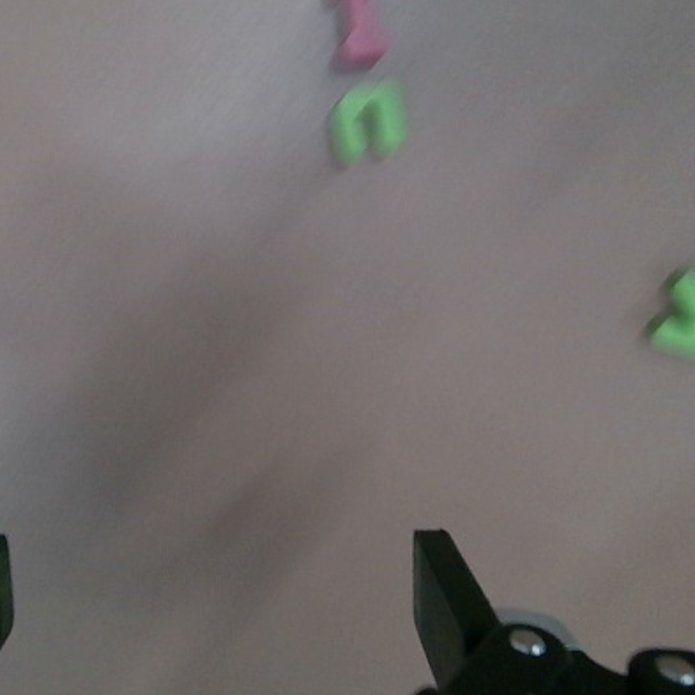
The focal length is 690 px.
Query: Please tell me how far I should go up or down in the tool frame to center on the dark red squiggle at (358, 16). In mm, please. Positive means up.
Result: 149
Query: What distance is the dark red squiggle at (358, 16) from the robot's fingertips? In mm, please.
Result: 186
